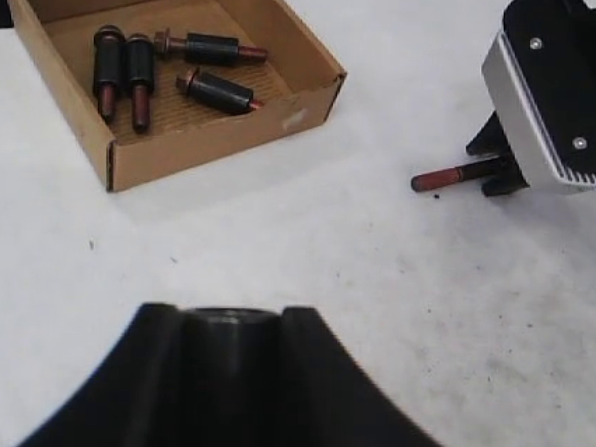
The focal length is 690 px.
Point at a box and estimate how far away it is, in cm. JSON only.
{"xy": [220, 138], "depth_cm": 38.4}
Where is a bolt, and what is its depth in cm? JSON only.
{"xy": [458, 174], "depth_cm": 41.1}
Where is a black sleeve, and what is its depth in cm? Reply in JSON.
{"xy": [223, 426], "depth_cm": 10.8}
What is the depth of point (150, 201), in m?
0.375
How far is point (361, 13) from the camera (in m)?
0.521
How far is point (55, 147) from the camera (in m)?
0.390
